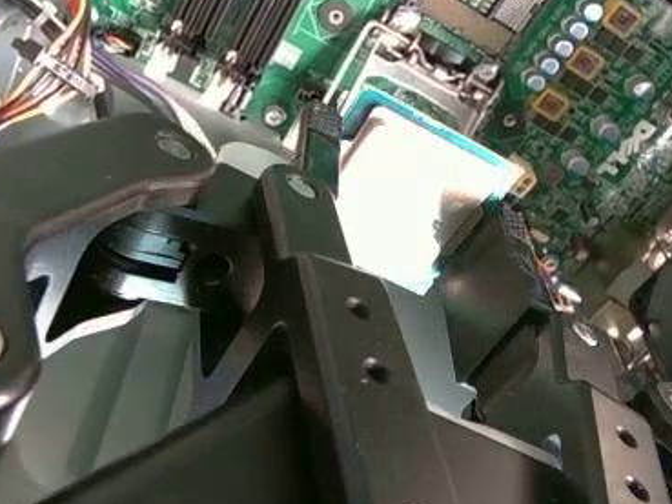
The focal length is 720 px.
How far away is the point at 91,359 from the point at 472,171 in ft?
0.65

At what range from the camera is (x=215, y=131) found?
0.932 ft

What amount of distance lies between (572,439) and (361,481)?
4.2 centimetres

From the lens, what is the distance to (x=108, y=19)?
249 millimetres

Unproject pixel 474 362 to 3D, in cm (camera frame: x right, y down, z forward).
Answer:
(2.6, 2.1, 13.3)

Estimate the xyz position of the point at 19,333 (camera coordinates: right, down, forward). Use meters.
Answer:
(-0.030, 0.008, 0.069)

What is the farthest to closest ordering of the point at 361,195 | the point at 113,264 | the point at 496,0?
1. the point at 496,0
2. the point at 361,195
3. the point at 113,264

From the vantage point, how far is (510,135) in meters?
0.27

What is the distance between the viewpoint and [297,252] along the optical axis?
0.318 feet

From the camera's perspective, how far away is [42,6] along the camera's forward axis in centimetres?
23.6

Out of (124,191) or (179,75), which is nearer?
(124,191)

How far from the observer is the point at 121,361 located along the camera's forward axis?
29.7 cm

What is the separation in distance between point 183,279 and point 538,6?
0.595 ft

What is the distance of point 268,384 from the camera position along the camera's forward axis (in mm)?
82

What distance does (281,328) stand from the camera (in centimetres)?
9.1

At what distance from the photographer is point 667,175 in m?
0.28

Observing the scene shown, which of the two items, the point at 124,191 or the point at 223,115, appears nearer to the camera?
the point at 124,191

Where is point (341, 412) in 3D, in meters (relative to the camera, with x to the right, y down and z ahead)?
(0.001, 0.016, 0.072)

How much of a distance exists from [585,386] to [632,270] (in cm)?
18.2

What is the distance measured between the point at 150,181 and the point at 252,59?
0.537ft

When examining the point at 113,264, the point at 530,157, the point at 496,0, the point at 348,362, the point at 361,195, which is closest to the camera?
the point at 348,362

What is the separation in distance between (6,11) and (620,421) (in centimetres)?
21.5

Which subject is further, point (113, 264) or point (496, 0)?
point (496, 0)
